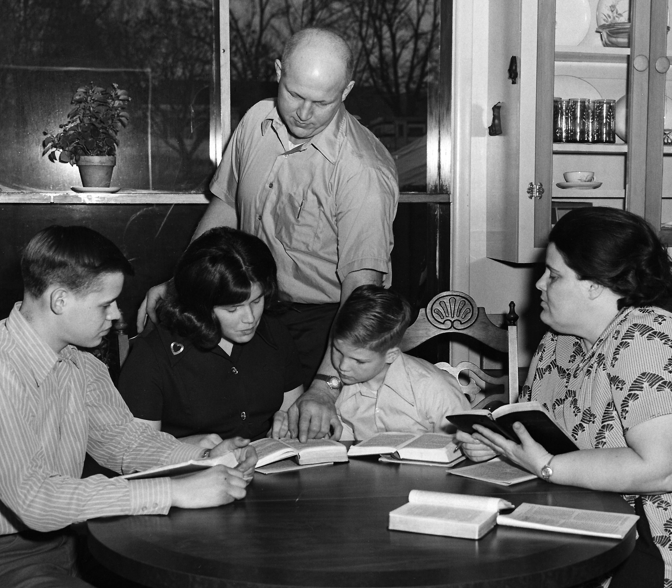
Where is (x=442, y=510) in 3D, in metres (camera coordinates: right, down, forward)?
(0.18, 0.36, 1.36)

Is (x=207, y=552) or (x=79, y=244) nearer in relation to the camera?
(x=207, y=552)

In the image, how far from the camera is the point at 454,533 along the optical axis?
1286 mm

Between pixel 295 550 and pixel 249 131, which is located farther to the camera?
pixel 249 131

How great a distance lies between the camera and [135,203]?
121 inches

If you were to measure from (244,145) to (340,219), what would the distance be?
40 centimetres

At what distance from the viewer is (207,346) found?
2.02 meters

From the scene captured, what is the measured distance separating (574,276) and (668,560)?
1.99 feet

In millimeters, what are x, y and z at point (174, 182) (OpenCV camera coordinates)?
(-632, -436, 3158)

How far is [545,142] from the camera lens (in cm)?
298

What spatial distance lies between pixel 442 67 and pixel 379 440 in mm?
1970

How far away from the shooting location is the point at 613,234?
1.74 meters

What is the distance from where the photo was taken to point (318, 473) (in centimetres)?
168

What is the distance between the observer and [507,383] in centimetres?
266

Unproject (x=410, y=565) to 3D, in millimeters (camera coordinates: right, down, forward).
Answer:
(108, 393, 1175)

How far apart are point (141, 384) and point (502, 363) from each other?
71.0 inches

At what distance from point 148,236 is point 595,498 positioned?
2.13 meters

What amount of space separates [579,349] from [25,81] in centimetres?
223

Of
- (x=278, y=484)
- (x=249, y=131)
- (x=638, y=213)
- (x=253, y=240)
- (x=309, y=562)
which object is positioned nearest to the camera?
(x=309, y=562)

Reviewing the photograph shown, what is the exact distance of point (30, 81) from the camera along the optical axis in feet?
9.80

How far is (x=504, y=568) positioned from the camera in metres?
1.17

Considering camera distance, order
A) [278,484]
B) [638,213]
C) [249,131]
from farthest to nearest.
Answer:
[638,213] > [249,131] > [278,484]

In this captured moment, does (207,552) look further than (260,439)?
No
